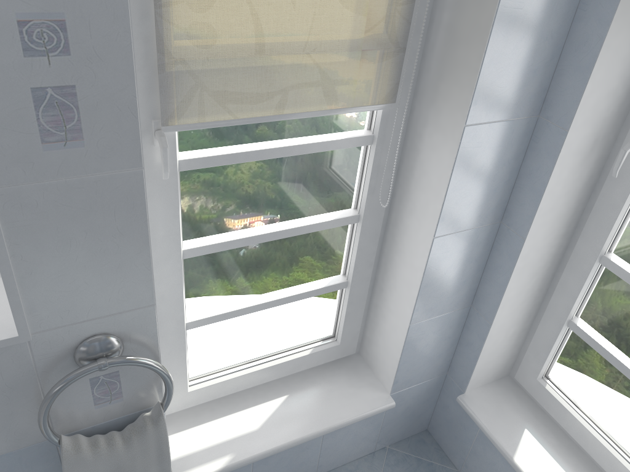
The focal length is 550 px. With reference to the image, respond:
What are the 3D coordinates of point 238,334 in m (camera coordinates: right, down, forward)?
(-0.23, 0.30, 1.66)

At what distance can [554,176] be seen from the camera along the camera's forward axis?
143 centimetres

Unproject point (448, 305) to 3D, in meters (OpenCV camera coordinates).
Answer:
(0.43, 0.22, 1.74)

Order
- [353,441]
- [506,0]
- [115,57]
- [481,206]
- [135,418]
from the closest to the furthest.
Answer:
[115,57]
[506,0]
[135,418]
[481,206]
[353,441]

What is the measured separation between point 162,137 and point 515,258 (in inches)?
41.1

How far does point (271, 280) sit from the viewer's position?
1598 millimetres

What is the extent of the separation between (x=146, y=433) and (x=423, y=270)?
2.79ft

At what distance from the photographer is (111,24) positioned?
0.83 metres

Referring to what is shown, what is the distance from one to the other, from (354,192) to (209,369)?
707 mm

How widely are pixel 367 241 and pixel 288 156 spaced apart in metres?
0.44

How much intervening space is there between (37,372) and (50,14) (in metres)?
0.73

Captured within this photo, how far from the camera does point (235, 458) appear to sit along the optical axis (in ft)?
5.34

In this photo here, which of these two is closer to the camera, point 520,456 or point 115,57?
point 115,57

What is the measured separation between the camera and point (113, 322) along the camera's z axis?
3.79 ft

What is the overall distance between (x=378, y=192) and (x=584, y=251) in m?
0.63

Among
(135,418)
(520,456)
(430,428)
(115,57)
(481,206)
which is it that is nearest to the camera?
(115,57)

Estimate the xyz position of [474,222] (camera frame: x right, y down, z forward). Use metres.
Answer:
(0.45, -0.04, 1.55)

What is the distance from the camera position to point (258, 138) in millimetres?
1308

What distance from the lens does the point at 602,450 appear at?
168 cm

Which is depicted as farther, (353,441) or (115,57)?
(353,441)

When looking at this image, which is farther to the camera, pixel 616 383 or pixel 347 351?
pixel 347 351

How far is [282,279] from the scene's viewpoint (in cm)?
162

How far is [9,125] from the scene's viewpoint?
33.3 inches
